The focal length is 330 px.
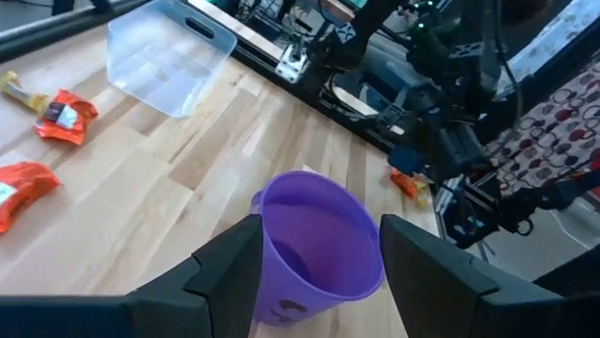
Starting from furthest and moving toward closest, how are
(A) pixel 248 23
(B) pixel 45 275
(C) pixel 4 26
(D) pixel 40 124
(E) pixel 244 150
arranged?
(A) pixel 248 23 → (C) pixel 4 26 → (E) pixel 244 150 → (D) pixel 40 124 → (B) pixel 45 275

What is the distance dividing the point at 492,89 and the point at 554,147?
2.735 metres

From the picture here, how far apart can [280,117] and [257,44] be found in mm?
248

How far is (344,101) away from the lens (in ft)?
2.714

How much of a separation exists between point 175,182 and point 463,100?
0.402 metres

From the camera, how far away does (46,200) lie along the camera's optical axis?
12.48 inches

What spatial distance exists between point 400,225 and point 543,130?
3.392 meters

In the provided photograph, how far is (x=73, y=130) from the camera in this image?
14.39 inches

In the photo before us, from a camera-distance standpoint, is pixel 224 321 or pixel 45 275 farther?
pixel 45 275

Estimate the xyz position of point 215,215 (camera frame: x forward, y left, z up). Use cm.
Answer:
(41.1, 10.6, -5.8)

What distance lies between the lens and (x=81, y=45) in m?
0.482

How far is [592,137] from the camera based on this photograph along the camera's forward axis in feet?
7.673

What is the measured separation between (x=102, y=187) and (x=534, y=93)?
2.490ft

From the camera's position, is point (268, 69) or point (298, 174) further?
point (268, 69)

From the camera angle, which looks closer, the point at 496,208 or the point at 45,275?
the point at 45,275

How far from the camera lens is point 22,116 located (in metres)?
0.360

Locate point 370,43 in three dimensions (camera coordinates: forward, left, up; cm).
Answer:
(181.6, -38.7, 68.9)

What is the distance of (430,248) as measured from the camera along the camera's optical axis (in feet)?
0.258

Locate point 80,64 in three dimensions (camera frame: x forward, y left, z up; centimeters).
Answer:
(45.7, 30.8, 14.7)

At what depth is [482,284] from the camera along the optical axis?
62 millimetres

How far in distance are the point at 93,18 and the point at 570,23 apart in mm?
4094

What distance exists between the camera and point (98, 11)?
53.2 cm

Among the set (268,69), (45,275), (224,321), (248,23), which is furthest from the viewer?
(248,23)
